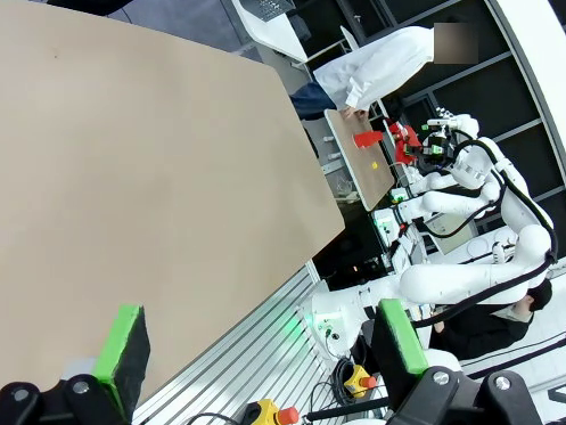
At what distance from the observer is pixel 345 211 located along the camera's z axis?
7.968 ft

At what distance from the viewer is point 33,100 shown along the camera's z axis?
45.4cm

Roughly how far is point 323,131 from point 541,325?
269.4 cm

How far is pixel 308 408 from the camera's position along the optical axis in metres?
1.019

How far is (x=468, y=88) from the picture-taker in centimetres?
398.6

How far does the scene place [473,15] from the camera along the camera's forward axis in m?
3.738

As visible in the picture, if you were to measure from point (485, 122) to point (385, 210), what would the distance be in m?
2.294

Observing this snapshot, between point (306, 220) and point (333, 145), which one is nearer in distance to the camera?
point (306, 220)

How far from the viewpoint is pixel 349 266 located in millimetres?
2456

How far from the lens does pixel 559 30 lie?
130.42 inches

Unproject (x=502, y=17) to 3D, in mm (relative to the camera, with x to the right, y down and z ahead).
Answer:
(2319, -1995, 3555)

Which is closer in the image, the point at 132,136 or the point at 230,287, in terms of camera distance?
the point at 132,136

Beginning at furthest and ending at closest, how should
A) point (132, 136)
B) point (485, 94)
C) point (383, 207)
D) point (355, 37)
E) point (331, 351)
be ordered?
point (355, 37), point (485, 94), point (383, 207), point (331, 351), point (132, 136)

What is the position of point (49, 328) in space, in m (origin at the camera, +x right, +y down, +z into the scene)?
(-0.248, 0.127, 0.383)

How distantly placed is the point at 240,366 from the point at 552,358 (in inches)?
118.95

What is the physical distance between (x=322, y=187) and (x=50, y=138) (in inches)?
36.08

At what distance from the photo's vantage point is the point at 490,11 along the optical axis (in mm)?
3656
